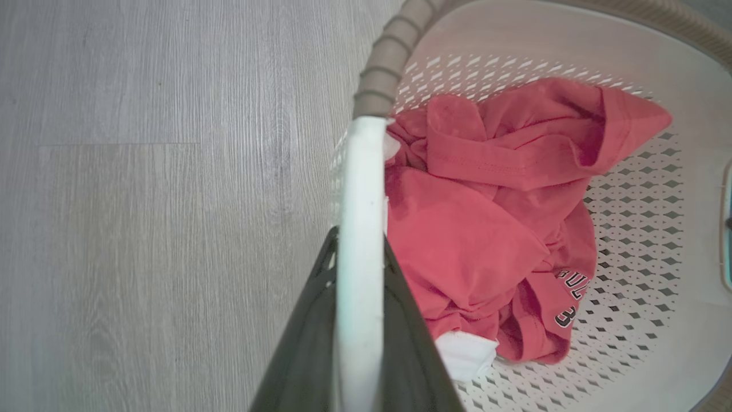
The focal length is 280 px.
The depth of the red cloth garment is 177 mm.
